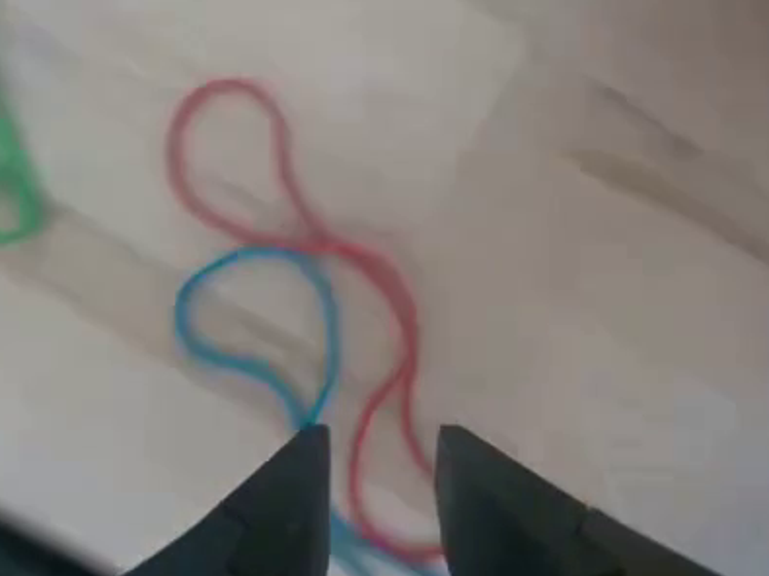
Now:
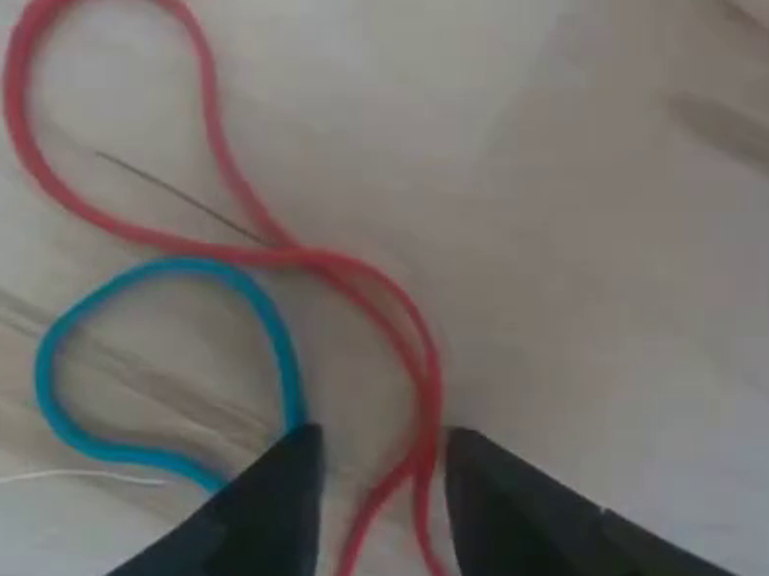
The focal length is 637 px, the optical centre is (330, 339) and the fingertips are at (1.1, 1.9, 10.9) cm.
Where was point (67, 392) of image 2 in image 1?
[194, 324]
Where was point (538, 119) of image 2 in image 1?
[484, 165]
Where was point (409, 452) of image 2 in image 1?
[398, 370]
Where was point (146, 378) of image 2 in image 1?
[241, 317]
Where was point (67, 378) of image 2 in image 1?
[194, 316]
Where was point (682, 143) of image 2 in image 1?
[583, 179]
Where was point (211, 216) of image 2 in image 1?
[282, 220]
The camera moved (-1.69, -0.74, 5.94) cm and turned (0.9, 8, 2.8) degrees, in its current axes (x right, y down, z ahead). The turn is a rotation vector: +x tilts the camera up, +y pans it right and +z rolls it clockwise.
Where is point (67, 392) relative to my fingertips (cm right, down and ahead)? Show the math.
Match in image 1: (194, 324)
Lens distortion: small
With the camera's turn undone = (194, 324) rotated by (-0.9, -8, -2.8) degrees = (97, 343)
Disparity in y = 343 - 392 = -49 px
Pixels from centre = 343 - 339 = 4 px
Depth = (focal length * move down - pixels from centre * move ahead) / disparity = (637 * (-0.74) - 4 * 5.94) / (-49) = (-471.38 - 23.76) / (-49) = -495.14 / (-49) = 10.1 cm
Right of the camera = (x - centre x) * depth / focal length = (67 - 330) * 10.1 / 637 = -4.2 cm
Down from the camera = (y - centre y) * depth / focal length = (392 - 339) * 10.1 / 637 = 0.8 cm
From the fingertips = (right, down, depth) - fingertips = (-4.2, 0.8, 10.1) - (1.1, 1.9, 10.9) = (-5.3, -1.1, -0.8) cm
Between the fingers? no
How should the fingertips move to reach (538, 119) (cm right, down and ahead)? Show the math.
Match in image 1: (484, 165)
Lens distortion: small
With the camera's turn undone = (484, 165) rotated by (-0.9, -8, -2.8) degrees = (384, 175)
Disparity in x = 384 - 538 = -154 px
Pixels from centre = 384 - 330 = 54 px
Depth = (focal length * move right - pixels from centre * move ahead) / disparity = (637 * (-1.69) - 54 * 5.94) / (-154) = (-1076.53 - 320.76) / (-154) = -1397.29 / (-154) = 9.1 cm
Right of the camera = (x - centre x) * depth / focal length = (538 - 330) * 9.1 / 637 = 3.0 cm
Down from the camera = (y - centre y) * depth / focal length = (119 - 339) * 9.1 / 637 = -3.1 cm
From the fingertips = (right, down, depth) - fingertips = (3.0, -3.1, 9.1) - (1.1, 1.9, 10.9) = (1.9, -5.0, -1.8) cm
Between the fingers? no
